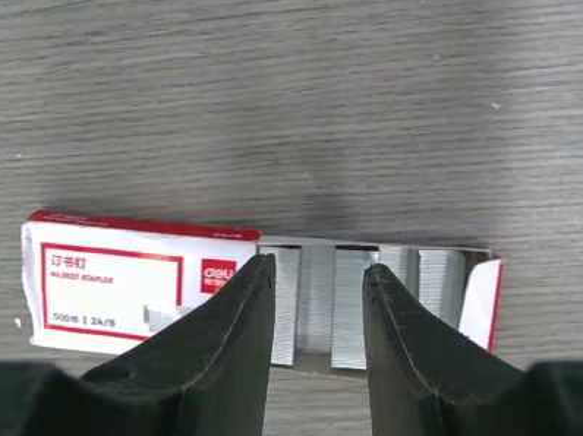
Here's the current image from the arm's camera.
### How far must the arm move sideways so the gripper is aligned with the red-and-white printed box near (106, 280)?
A) right by 6.0 cm
B) left by 6.0 cm
B

### How far does the arm still need to advance before the fingertips are even with the red-and-white printed box near (106, 280)?
0.6 cm.

